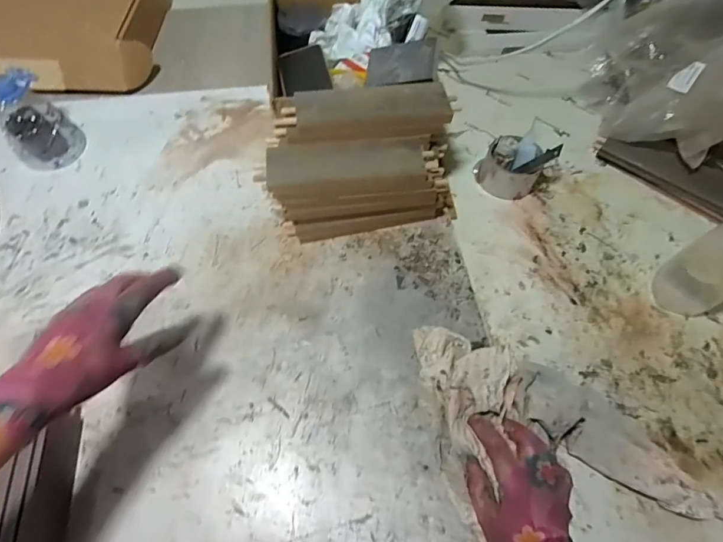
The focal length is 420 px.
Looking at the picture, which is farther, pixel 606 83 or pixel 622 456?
pixel 606 83

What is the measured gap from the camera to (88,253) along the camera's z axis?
23.48 inches

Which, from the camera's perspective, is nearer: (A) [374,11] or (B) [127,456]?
(B) [127,456]

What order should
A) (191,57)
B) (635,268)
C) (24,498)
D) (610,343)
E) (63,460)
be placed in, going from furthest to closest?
(191,57)
(635,268)
(610,343)
(63,460)
(24,498)

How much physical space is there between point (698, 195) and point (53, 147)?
104.7 centimetres

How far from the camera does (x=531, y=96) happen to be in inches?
33.35

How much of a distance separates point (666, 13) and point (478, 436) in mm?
702

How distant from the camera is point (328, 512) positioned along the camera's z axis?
17.35 inches

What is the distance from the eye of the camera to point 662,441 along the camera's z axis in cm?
51.3

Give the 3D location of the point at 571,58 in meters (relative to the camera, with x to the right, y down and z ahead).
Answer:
(0.430, -0.438, 0.897)

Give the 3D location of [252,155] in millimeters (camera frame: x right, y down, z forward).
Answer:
(-185, -194, 704)

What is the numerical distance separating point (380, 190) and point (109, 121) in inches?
20.91

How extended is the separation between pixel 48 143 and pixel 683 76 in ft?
3.230

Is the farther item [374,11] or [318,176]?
[374,11]

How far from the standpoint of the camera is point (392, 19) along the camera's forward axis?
0.693 m

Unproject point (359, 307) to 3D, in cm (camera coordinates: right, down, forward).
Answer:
(-0.5, 4.9, 56.7)

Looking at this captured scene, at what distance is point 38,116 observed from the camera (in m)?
0.655

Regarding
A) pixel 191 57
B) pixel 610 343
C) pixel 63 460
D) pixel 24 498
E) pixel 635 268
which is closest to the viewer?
pixel 24 498

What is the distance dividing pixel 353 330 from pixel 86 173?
51.8 centimetres

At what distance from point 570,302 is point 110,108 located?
0.838m

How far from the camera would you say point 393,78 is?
0.613m

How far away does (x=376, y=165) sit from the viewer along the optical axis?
55.1cm

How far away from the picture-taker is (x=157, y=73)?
2.615 feet
